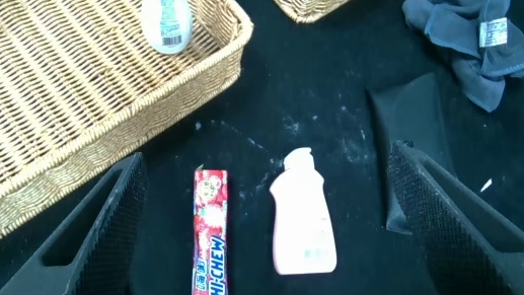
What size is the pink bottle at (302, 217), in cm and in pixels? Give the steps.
Physical size: about 11.5 cm
Edges: (299, 148), (305, 273)
Size in pixels = sqrt((305 - 299)^2 + (273 - 148)^2) = 125 px
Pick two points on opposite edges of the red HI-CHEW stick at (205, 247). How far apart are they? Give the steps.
Physical size: about 2.6 cm
Edges: (195, 247), (225, 247)
Size in pixels = 225 - 195 = 30 px
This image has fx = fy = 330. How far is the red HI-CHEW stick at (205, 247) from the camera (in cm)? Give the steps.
Depth = focal length * physical size / size in pixels = 330 * 2.6 / 30 = 28.6 cm
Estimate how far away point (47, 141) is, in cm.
29.7
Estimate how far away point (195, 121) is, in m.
0.332
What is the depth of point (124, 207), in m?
0.099
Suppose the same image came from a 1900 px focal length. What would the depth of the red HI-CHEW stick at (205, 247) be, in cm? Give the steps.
Depth = focal length * physical size / size in pixels = 1900 * 2.6 / 30 = 164.7 cm
